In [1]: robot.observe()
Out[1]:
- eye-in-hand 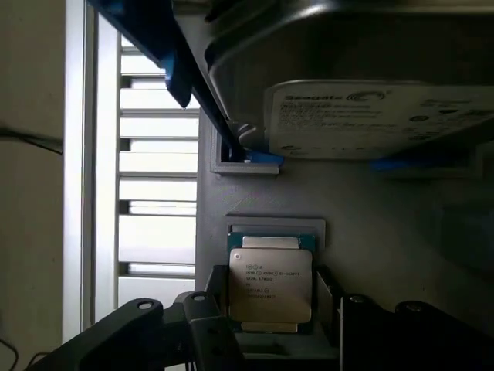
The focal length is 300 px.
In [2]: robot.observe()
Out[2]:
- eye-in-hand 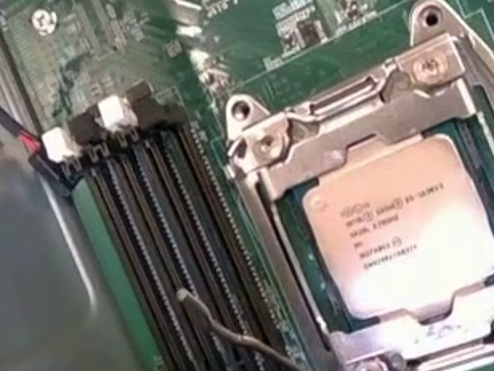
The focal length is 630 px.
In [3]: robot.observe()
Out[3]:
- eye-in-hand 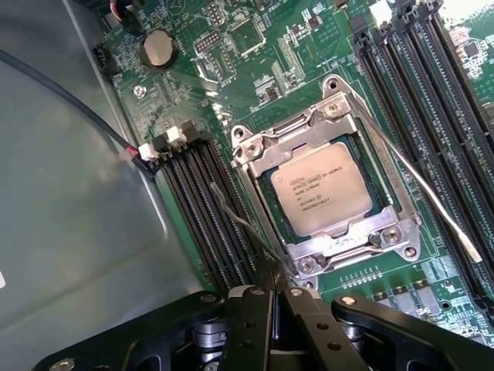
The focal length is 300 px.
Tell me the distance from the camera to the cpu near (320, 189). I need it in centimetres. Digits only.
15.6
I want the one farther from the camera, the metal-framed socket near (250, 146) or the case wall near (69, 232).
metal-framed socket
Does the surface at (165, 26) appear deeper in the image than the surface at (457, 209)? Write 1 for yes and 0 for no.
1
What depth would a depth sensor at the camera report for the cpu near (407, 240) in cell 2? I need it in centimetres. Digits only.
16.5
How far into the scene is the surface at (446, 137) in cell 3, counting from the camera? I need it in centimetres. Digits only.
14.1
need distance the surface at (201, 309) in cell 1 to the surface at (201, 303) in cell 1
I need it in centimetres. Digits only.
0.5
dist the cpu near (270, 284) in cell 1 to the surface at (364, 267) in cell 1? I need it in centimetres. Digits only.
6.6
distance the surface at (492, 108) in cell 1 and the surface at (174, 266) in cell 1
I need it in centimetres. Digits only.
17.3
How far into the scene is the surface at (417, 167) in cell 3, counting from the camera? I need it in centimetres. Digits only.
14.6
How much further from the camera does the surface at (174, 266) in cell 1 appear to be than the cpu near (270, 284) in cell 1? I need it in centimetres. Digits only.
4.5
